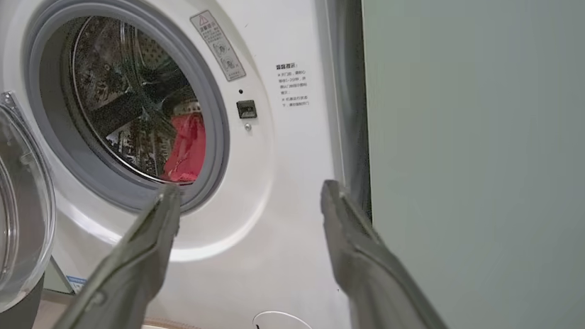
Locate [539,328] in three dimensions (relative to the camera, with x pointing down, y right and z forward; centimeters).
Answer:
(20.2, 30.5, 47.5)

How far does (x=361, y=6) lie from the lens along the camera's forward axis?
314 mm

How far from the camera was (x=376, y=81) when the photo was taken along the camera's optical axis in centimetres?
34.9

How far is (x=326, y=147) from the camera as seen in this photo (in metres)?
0.392

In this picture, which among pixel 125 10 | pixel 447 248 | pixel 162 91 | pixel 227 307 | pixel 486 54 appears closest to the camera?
pixel 486 54

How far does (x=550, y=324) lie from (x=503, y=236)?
0.153 metres

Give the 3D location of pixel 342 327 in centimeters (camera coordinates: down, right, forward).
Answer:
(24.5, 7.2, 55.3)

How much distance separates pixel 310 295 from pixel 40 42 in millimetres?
521

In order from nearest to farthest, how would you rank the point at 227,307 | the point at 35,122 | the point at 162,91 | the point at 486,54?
the point at 486,54 → the point at 35,122 → the point at 227,307 → the point at 162,91

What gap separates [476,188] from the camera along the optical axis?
39.1 cm

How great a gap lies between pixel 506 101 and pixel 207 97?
1.004 feet

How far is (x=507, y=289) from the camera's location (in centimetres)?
45.2

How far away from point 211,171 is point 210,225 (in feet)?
0.343

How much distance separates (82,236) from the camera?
23.38 inches

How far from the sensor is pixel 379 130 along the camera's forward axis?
37.6cm

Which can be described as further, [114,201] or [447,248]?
[114,201]

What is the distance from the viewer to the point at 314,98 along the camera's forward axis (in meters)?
0.363

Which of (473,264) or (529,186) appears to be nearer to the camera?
(529,186)

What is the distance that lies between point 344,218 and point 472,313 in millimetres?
479

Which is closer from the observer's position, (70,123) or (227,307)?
(70,123)

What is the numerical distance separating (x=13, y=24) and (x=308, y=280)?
544mm

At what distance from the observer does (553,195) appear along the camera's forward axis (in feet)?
1.242

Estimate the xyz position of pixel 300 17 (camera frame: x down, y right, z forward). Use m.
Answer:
(-0.139, 0.008, 0.322)
